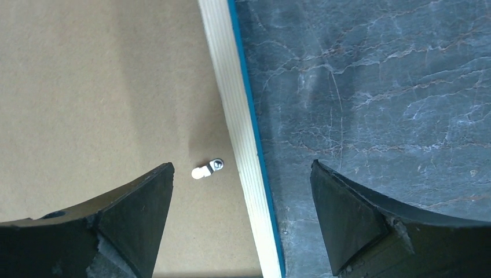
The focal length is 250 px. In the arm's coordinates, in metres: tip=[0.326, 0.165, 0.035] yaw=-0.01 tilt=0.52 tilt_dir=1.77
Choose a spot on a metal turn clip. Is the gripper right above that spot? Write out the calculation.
Metal turn clip: pixel (208, 169)
Spot straight below the gripper: (242, 165)
Error right in the picture ≈ -0.026 m
Error up in the picture ≈ -0.012 m
Picture right, in the arm's axes = (cos(yaw), sin(yaw)) = (cos(-0.01), sin(-0.01)) = (1.000, -0.010)
Picture up, in the arm's axes = (-sin(yaw), cos(yaw)) = (0.010, 1.000)
Move = error right × picture right + error up × picture up = -0.026 × (1.000, -0.010) + (-0.012) × (0.010, 1.000) = (-0.026, -0.012) m
Goal = tip + move = (0.326, 0.165) + (-0.026, -0.012) = (0.300, 0.153) m
Distance to move = √((-0.026)² + (-0.012)²) = 0.029 m
Lined up (within 0.02 m)? 0.029 ≥ 0.02, so no
